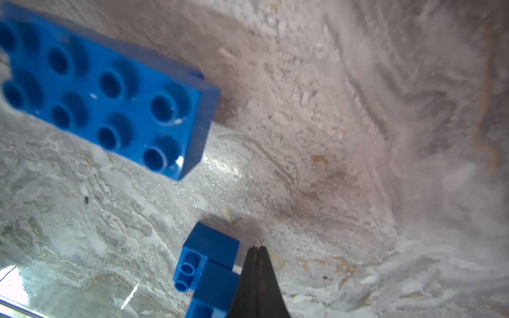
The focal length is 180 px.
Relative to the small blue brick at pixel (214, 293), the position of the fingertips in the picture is higher.
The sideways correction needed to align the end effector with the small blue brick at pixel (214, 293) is 0.8 inches left.
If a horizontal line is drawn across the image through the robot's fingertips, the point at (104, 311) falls below it.
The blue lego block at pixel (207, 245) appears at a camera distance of 4.3 inches.
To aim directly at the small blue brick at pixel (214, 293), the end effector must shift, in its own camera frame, down.
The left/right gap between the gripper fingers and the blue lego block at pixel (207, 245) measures 1.2 inches left.
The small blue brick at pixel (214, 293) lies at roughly 3.6 inches from the camera.
